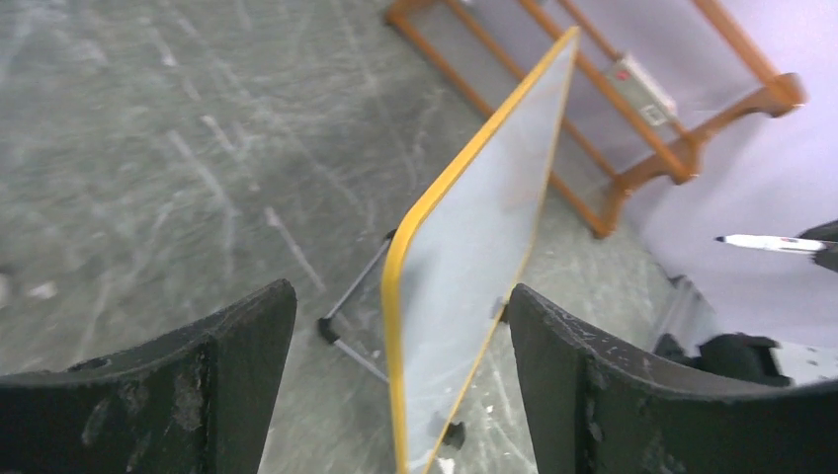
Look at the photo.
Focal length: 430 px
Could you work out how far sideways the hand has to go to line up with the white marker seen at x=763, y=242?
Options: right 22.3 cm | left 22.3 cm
right 22.3 cm

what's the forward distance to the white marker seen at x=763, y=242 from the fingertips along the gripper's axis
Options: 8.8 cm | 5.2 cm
8.8 cm

